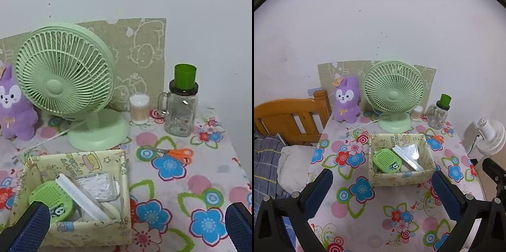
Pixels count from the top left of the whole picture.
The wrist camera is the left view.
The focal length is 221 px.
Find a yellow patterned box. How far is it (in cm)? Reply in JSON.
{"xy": [85, 234], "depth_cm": 32.0}
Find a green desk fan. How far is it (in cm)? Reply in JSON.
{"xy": [67, 87], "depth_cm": 38.5}
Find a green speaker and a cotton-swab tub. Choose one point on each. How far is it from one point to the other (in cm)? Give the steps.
Green speaker: at (51, 196), depth ≈ 36.9 cm
Cotton-swab tub: at (139, 108), depth ≈ 59.3 cm
Difference across the image ≈ 24.8 cm
Depth difference = 59.3 − 36.9 = 22.4 cm
Total distance = √(difference across the image² + depth difference²) = √(24.8² + 22.4²) = 33.4 cm
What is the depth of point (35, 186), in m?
0.404
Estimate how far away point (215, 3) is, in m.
0.476
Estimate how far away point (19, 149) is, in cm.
56.8
